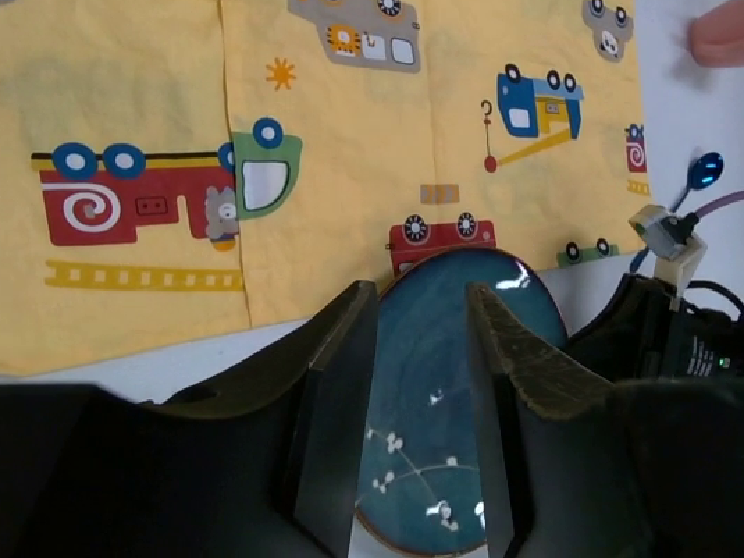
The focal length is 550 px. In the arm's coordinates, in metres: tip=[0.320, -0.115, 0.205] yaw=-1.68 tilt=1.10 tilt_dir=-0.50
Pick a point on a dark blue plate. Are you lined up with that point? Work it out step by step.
Dark blue plate: pixel (422, 505)
Spot straight below the gripper: (217, 283)
Offset right in the image ≈ 0.135 m
Offset up in the image ≈ -0.153 m
Image right, in the arm's axes = (cos(yaw), sin(yaw)) = (cos(-1.68), sin(-1.68)) = (-0.109, -0.994)
Image up, in the arm's axes = (-sin(yaw), cos(yaw)) = (0.994, -0.109)
Move = offset right * image right + offset up * image up = 0.135 * (-0.109, -0.994) + (-0.153) * (0.994, -0.109) = (-0.167, -0.118) m
Target = tip + move = (0.320, -0.115) + (-0.167, -0.118) = (0.153, -0.233) m
Distance to move = sqrt((-0.167)^2 + (-0.118)^2) = 0.204 m
Lined up (within 0.02 m)? 0.204 >= 0.02, so no
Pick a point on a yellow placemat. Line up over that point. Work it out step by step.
Yellow placemat: pixel (381, 78)
Spot straight below the gripper: (217, 283)
Offset right in the image ≈ 0.103 m
Offset up in the image ≈ 0.138 m
Image right, in the arm's axes = (cos(yaw), sin(yaw)) = (cos(-1.68), sin(-1.68)) = (-0.109, -0.994)
Image up, in the arm's axes = (-sin(yaw), cos(yaw)) = (0.994, -0.109)
Move = offset right * image right + offset up * image up = 0.103 * (-0.109, -0.994) + 0.138 * (0.994, -0.109) = (0.126, -0.117) m
Target = tip + move = (0.320, -0.115) + (0.126, -0.117) = (0.446, -0.232) m
Distance to move = sqrt(0.126^2 + (-0.117)^2) = 0.172 m
Already lined up (within 0.02 m)? 0.172 >= 0.02, so no
